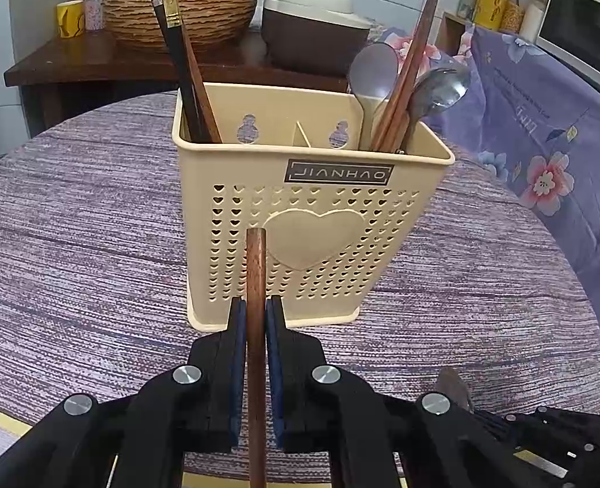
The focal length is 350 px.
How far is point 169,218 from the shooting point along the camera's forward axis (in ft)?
1.009

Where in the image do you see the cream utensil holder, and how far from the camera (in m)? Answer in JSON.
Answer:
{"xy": [308, 228], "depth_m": 0.180}

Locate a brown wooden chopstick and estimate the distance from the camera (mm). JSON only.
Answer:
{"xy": [256, 292], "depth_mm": 123}

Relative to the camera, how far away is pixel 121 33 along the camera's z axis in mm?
597

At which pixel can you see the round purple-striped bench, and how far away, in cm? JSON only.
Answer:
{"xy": [54, 263], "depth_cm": 24.3}

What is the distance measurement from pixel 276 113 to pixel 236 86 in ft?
0.097

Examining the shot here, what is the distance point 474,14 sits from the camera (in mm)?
869

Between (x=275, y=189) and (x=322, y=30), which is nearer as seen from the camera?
(x=275, y=189)

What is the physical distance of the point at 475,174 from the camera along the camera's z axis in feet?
1.554

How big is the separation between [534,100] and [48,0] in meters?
1.315

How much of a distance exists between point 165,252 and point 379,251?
0.573 feet

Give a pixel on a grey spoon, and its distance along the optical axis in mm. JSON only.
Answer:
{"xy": [374, 70], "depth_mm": 188}

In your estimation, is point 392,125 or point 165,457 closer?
point 165,457

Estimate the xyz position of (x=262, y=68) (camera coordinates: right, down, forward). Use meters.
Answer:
(-0.069, -0.353, 0.650)

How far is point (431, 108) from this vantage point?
7.68 inches

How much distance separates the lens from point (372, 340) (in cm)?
26.4

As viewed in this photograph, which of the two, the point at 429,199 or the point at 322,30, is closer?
the point at 429,199

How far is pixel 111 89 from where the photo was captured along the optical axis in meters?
0.769

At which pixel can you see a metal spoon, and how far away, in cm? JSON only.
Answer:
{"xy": [443, 90], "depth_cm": 19.0}

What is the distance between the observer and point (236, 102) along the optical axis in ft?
0.615

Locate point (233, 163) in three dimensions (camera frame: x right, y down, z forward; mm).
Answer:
(-27, -33, 141)

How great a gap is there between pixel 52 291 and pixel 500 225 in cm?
49.7
